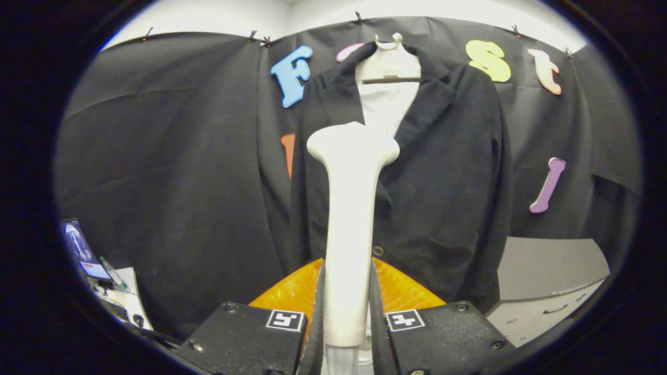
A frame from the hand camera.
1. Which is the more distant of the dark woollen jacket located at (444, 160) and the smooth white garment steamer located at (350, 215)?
The dark woollen jacket
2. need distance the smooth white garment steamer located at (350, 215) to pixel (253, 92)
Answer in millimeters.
1014 millimeters
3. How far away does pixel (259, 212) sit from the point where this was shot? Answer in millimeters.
1029 millimeters
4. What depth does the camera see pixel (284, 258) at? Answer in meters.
1.180 meters
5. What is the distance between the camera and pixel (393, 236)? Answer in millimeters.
327 millimeters
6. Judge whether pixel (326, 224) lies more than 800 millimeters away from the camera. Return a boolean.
False
